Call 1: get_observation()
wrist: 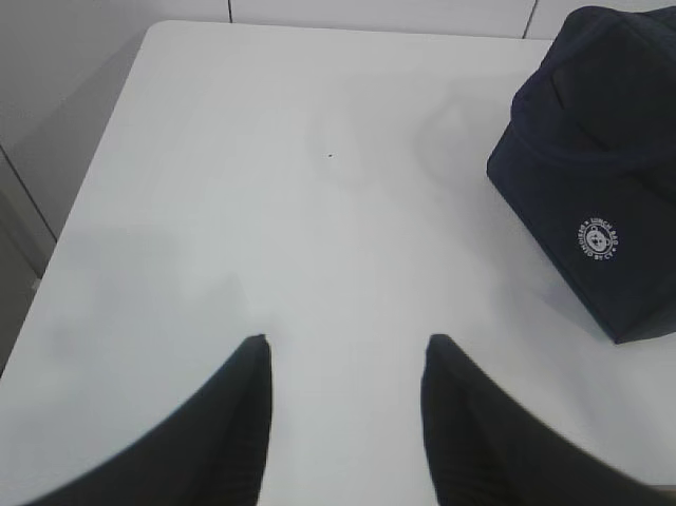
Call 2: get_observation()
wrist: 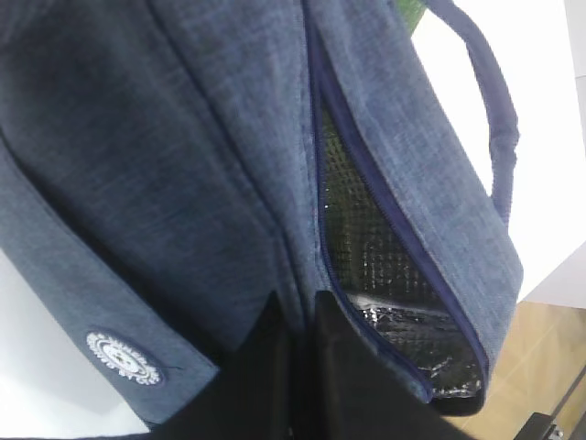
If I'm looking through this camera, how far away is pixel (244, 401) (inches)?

From the viewpoint of this photo, pixel (244, 401) is 2.8 in away.

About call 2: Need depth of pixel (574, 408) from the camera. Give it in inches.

The estimated depth of pixel (574, 408) from the camera is 81.4 in.

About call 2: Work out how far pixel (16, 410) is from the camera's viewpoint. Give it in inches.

From where the picture was taken, pixel (16, 410) is about 8.6 in away.

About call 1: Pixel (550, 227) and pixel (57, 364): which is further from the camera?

Seen from the camera, of pixel (550, 227) and pixel (57, 364) the further one is pixel (550, 227).

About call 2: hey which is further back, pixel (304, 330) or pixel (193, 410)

Between pixel (193, 410) and pixel (304, 330), the one that lies farther from the camera is pixel (304, 330).

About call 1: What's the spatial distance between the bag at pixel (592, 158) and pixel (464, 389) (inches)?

Pixel (464, 389) lies at a distance from the bag at pixel (592, 158) of about 11.9 in.

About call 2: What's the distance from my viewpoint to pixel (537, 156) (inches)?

The image puts pixel (537, 156) at a depth of 23.3 in.

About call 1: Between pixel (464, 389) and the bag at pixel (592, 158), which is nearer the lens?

Of the bag at pixel (592, 158) and pixel (464, 389), the lower depth value goes to pixel (464, 389).

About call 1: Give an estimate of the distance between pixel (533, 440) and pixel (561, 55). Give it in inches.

A string stretched from pixel (533, 440) to pixel (561, 55) would measure 14.9 in.

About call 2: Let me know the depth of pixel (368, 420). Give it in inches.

The estimated depth of pixel (368, 420) from the camera is 2.6 in.

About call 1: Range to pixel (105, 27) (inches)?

The z-distance from the camera to pixel (105, 27) is 26.8 in.

